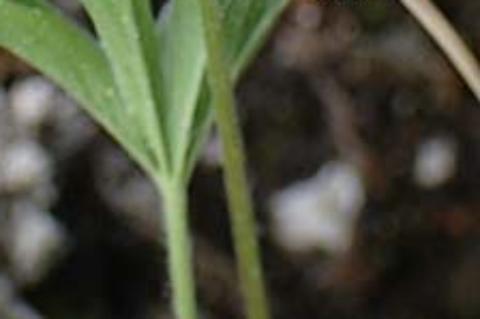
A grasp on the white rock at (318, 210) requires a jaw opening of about 0.008 metres.
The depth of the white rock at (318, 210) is 0.210 metres.
